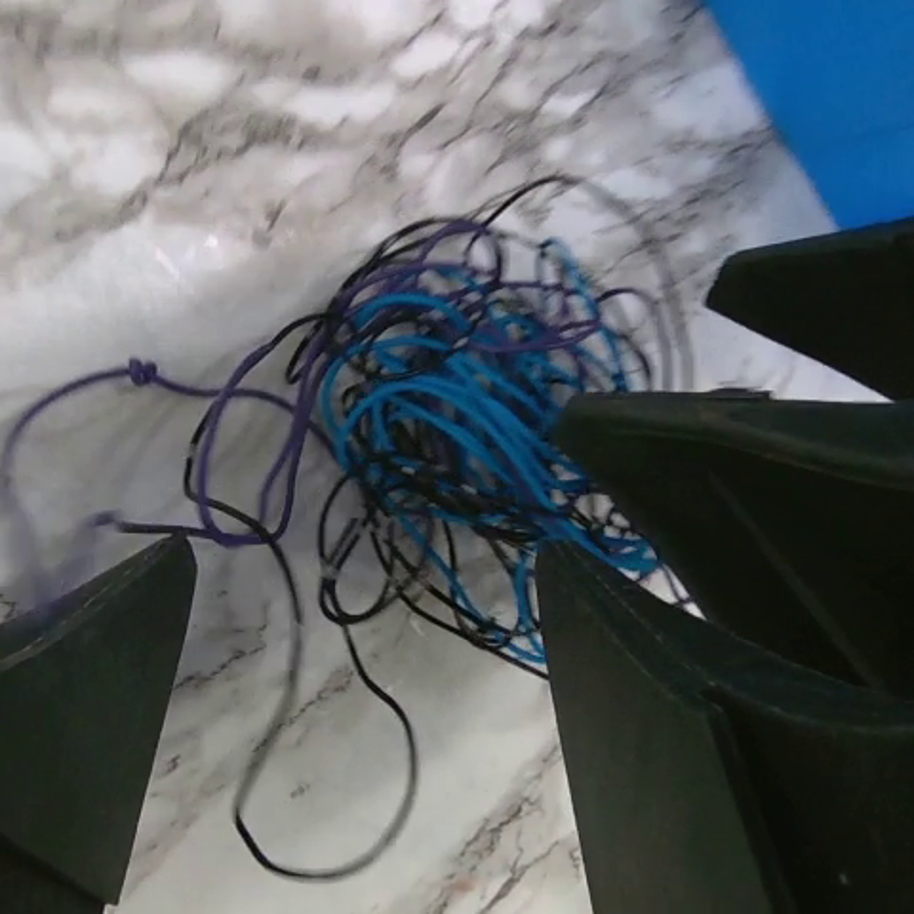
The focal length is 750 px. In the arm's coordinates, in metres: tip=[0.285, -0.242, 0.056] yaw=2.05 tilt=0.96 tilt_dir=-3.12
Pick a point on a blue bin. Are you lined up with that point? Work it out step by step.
Blue bin: pixel (880, 90)
Going straight down, the gripper lands at: (287, 535)
Offset right in the image ≈ 0.183 m
Offset up in the image ≈ 0.133 m
Image right, in the arm's axes = (cos(yaw), sin(yaw)) = (cos(2.05), sin(2.05)) = (-0.461, 0.887)
Image up, in the arm's axes = (-sin(yaw), cos(yaw)) = (-0.887, -0.461)
Move = offset right × image right + offset up × image up = 0.183 × (-0.461, 0.887) + 0.133 × (-0.887, -0.461) = (-0.202, 0.101) m
Target = tip + move = (0.285, -0.242) + (-0.202, 0.101) = (0.083, -0.141) m
Distance to move = √((-0.202)² + 0.101²) = 0.226 m
Lined up (within 0.02 m)? 0.226 ≥ 0.02, so no
